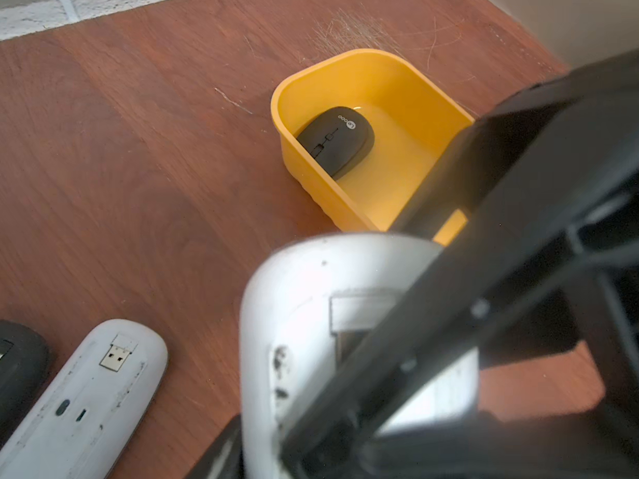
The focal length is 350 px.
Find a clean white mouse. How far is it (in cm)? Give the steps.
Location: (45, 475)
Opposite edges: (34, 406), (114, 463)
Span in pixels = √((114 - 34)² + (463 - 406)²) = 98 px
Physical span ≈ 5.6 cm
Depth = focal length × physical span / span in pixels = 350 × 5.6 / 98 = 20.0 cm
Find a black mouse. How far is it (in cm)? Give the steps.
Location: (335, 138)
Opposite edges: (318, 115), (360, 160)
Span in pixels = √((360 - 318)² + (160 - 115)²) = 62 px
Physical span ≈ 6.0 cm
Depth = focal length × physical span / span in pixels = 350 × 6.0 / 62 = 33.9 cm
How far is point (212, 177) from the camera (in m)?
0.330
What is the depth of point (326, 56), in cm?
44.7
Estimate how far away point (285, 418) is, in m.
0.071
